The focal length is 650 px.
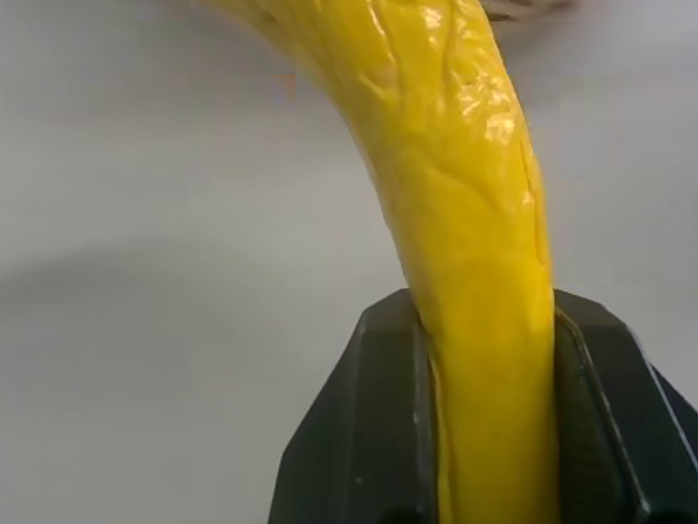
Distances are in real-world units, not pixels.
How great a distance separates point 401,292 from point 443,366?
13 mm

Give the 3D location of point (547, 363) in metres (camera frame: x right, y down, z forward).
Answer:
(0.023, 0.012, 0.073)

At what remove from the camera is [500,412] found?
7.0cm

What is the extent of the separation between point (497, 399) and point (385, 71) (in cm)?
4.0

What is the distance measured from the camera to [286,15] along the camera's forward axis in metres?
0.080

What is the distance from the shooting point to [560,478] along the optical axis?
0.232 feet

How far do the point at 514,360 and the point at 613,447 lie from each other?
1.5cm

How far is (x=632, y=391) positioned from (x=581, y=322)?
0.040ft

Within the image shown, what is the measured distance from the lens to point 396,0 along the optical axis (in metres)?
0.075

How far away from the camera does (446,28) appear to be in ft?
0.250

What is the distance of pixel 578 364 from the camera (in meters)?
0.068

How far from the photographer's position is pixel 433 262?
0.073 meters

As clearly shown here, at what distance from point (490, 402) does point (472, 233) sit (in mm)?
19

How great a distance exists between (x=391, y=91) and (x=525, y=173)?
18mm

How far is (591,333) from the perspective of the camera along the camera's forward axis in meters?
0.072

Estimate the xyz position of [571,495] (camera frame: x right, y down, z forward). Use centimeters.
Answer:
(2.3, 2.5, 6.7)

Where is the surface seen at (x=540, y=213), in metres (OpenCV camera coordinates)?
(0.023, -0.006, 0.076)

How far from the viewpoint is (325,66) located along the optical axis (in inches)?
3.15
